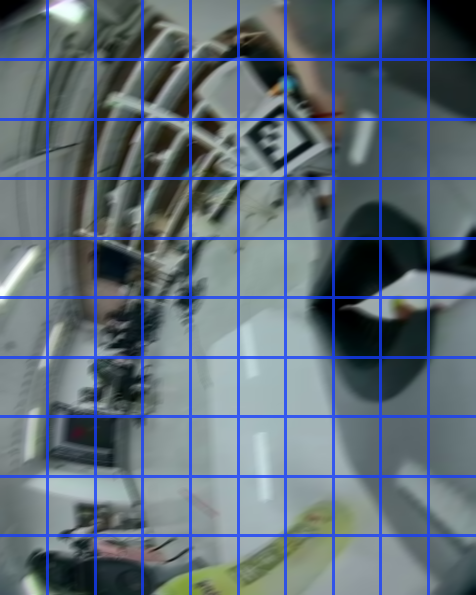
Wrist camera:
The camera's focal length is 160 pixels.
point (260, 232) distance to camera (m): 1.25
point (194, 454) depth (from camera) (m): 0.89
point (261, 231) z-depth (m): 1.25
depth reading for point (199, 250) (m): 2.52
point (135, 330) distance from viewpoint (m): 3.17
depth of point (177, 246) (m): 2.44
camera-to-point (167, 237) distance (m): 2.70
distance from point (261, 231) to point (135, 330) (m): 3.36
